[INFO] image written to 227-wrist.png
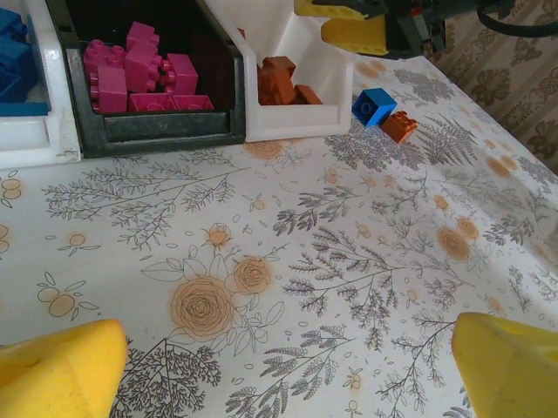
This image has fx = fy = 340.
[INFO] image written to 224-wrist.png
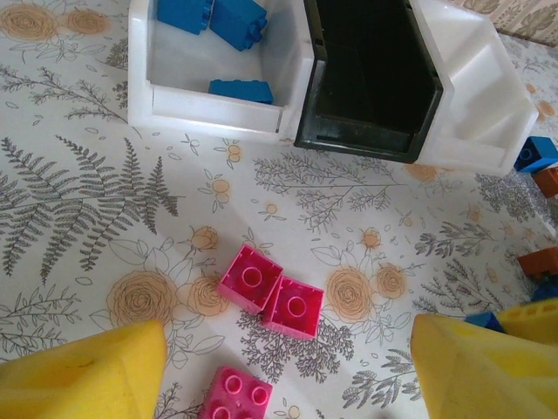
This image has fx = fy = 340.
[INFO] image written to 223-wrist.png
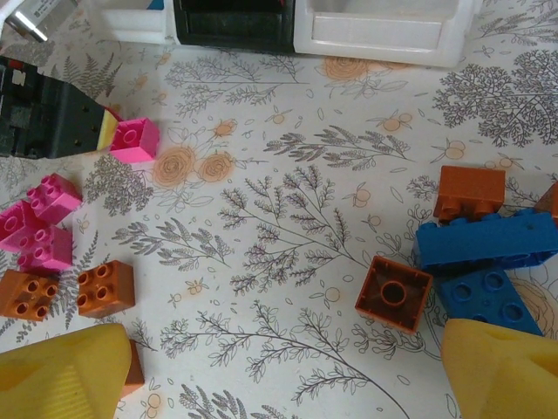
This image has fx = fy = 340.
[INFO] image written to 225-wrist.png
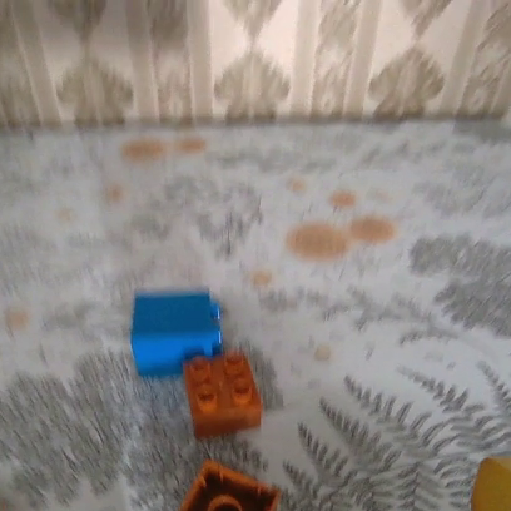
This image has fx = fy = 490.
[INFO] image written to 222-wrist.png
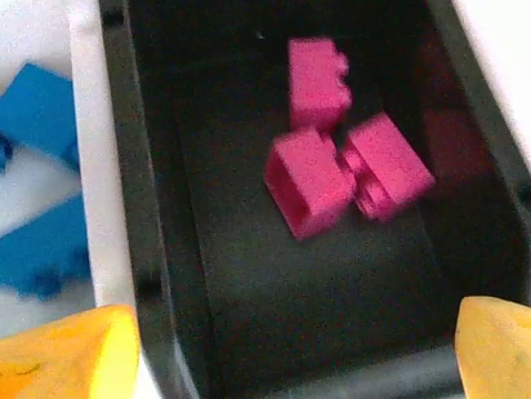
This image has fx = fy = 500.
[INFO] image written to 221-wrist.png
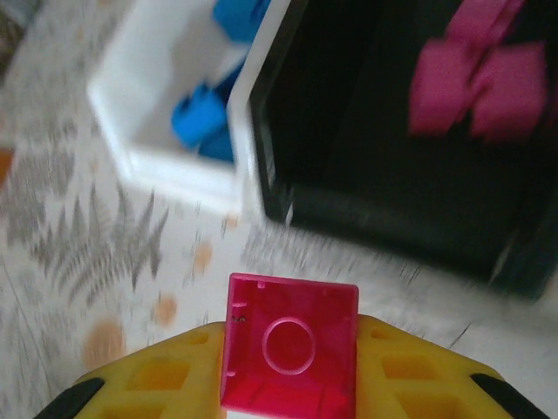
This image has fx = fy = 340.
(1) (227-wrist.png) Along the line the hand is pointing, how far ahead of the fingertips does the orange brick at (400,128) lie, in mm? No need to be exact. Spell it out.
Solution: Three hundred forty-seven millimetres.
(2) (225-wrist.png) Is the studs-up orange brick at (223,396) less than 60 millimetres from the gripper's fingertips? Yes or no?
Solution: No.
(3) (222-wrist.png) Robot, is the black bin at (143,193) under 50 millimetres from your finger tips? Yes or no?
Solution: No.
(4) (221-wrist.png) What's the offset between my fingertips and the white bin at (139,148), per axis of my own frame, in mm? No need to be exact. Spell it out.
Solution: Left: ninety-one millimetres, then up: fifteen millimetres, then forward: one hundred forty-five millimetres.
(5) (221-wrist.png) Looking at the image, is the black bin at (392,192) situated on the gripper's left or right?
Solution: Right.
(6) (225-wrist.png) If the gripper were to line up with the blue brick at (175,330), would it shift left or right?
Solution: Left.
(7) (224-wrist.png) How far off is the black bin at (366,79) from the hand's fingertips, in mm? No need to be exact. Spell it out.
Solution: Three hundred forty-three millimetres.
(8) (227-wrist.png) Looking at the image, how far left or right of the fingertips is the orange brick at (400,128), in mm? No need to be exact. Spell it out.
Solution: Right: one hundred forty-two millimetres.
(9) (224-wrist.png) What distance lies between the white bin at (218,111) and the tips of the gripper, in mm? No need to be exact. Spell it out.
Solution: One hundred eighty-six millimetres.
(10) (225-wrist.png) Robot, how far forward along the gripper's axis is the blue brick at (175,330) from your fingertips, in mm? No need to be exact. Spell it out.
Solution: One hundred thirty-six millimetres.
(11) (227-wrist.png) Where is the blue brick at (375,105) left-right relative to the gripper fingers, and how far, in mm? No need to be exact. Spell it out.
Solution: Right: one hundred eight millimetres.
